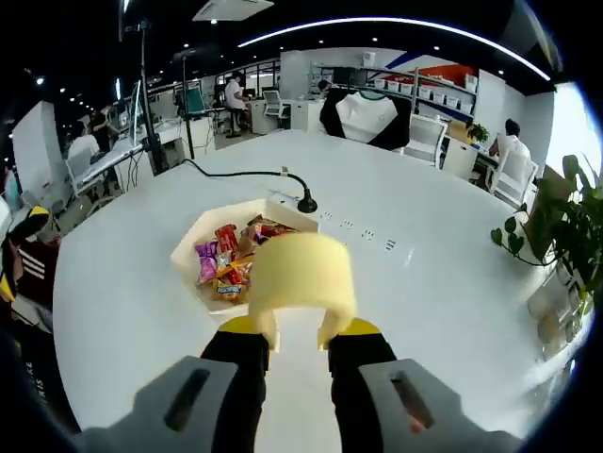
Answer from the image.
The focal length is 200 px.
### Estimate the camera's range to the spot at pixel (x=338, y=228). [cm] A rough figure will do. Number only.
33

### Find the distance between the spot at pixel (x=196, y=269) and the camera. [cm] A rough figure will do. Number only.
25

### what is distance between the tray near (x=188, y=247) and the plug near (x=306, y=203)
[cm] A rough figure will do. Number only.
21

